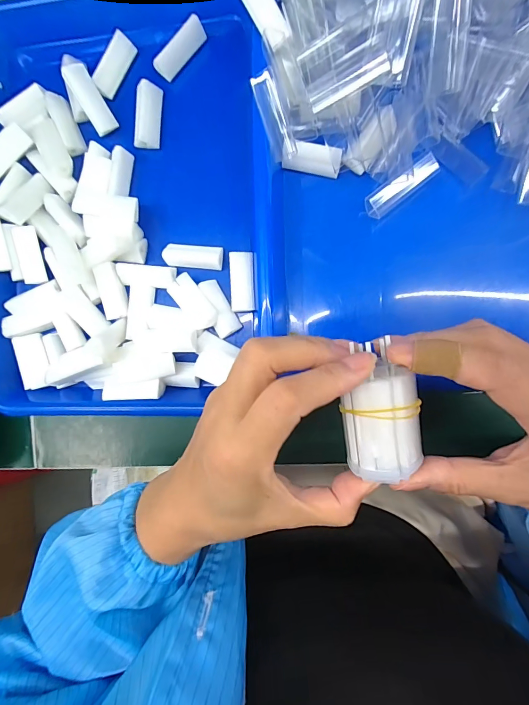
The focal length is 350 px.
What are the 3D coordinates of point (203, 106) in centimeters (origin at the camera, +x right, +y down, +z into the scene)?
(-5.0, -20.4, 28.8)

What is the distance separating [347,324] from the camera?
0.28 m

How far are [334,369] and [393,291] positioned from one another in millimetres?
152

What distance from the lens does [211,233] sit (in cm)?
29.1

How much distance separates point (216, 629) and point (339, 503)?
87mm

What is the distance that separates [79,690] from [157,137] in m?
0.38

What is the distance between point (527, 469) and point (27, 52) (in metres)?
0.48

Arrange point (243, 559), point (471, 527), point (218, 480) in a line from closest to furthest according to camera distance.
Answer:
point (218, 480) < point (243, 559) < point (471, 527)

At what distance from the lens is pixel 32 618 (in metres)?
0.21

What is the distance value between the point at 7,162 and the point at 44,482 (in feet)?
3.95

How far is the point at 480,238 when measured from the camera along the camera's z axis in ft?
0.88

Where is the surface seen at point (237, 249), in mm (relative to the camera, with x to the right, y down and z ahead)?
(-22, -85, 287)

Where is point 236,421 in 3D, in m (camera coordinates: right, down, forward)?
(-0.013, 0.033, 0.164)

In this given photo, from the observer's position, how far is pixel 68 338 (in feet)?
0.95

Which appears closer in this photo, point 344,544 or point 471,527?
point 344,544

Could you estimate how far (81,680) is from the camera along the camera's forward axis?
20.4 cm

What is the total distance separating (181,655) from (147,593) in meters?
0.06

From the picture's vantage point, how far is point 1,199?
28.0 cm

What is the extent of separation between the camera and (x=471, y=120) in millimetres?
248

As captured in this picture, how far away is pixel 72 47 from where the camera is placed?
0.32m

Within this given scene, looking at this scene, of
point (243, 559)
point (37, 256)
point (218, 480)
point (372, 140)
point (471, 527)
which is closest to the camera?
point (218, 480)

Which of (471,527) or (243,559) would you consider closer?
(243,559)

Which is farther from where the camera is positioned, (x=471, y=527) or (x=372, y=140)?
(x=471, y=527)
